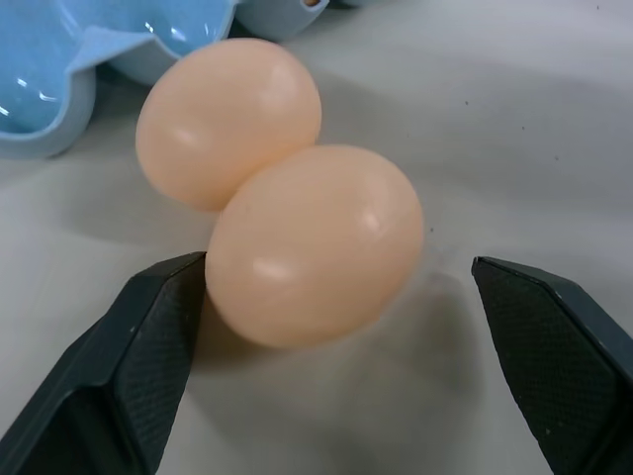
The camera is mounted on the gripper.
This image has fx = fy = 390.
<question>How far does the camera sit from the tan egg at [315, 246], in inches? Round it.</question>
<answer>3 inches.</answer>
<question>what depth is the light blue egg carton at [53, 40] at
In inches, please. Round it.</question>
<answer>5 inches.</answer>
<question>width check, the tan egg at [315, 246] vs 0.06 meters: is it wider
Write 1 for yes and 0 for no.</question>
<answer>0</answer>
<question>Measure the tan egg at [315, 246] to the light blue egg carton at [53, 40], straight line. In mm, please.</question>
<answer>116 millimeters.</answer>
